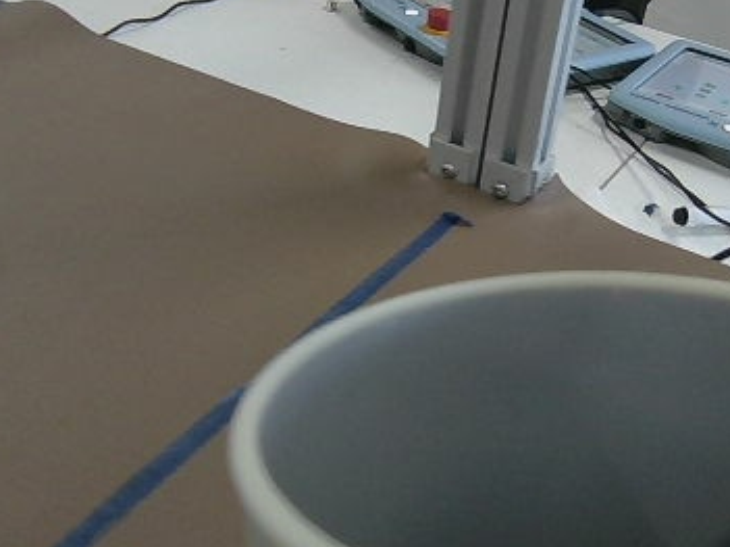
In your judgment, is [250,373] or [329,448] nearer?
[329,448]

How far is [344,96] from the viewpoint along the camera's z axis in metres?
0.89

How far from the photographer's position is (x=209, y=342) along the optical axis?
421mm

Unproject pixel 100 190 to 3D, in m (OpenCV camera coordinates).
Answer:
(-0.136, -0.043, 0.517)

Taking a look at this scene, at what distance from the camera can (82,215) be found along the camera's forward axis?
1.626ft

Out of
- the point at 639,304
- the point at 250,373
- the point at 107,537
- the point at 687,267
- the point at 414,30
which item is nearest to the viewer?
the point at 639,304

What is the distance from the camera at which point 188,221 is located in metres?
0.50

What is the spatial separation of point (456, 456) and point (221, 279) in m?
0.33

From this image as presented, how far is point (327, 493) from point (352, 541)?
0.035ft

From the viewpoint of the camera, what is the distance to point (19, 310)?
42.8 centimetres

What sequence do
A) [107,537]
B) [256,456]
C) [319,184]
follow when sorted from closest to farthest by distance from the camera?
1. [256,456]
2. [107,537]
3. [319,184]

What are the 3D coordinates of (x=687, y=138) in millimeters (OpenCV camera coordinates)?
(291, -122, 842)

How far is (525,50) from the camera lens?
48.4cm

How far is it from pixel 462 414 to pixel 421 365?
1.1 centimetres

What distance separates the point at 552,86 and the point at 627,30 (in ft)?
1.94

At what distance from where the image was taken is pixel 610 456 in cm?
14.2

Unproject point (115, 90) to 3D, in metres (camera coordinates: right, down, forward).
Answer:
(-0.155, -0.115, 0.620)

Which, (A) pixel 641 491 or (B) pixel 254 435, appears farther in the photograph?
(A) pixel 641 491

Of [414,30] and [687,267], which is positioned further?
[414,30]

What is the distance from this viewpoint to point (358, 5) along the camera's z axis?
1.07 metres

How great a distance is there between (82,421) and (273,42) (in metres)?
0.68

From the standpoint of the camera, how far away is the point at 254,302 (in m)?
0.45

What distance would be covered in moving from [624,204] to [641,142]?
0.12m
